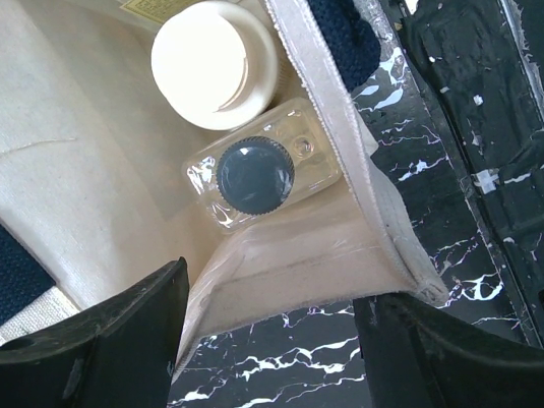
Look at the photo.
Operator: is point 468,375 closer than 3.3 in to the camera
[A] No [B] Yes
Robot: [B]
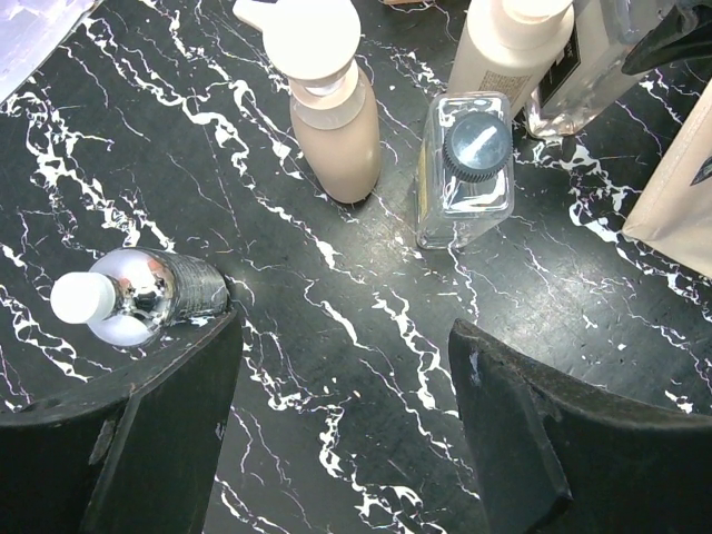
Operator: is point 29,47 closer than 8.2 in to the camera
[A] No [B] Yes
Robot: [A]
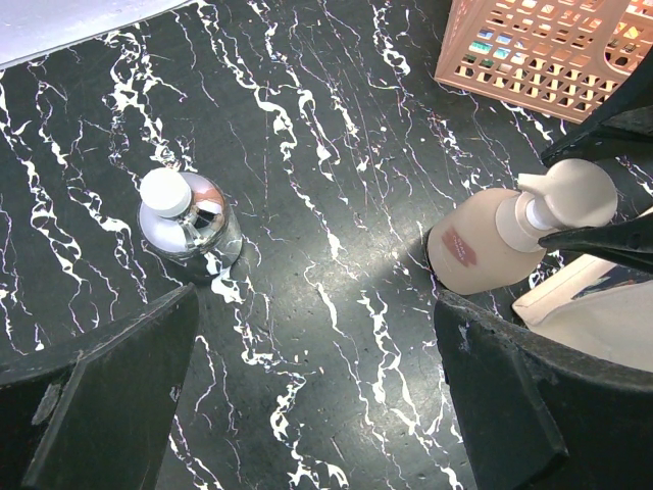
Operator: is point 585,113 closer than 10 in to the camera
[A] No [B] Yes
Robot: [A]
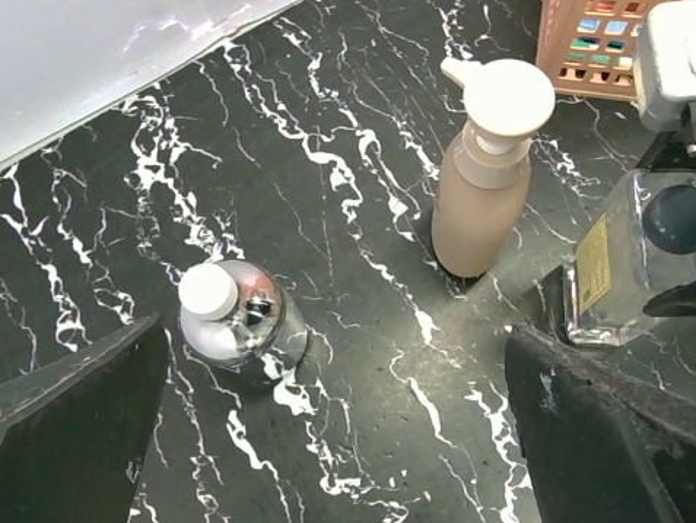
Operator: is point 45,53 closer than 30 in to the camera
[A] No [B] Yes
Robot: [B]
